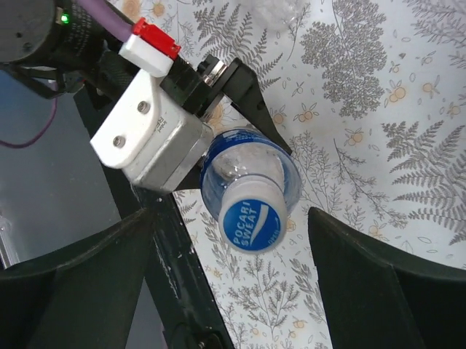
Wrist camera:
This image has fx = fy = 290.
Question: Straight-line check: does the bottle cap at (253,214) lie more than 1 cm from the fingertips? Write 1 for yes and 0 for no.
Answer: 1

Question: If the gripper's fingertips can go 1 cm, is the blue-labelled bottle too far away to reach in a straight line? Write 1 for yes and 0 for no.
Answer: 1

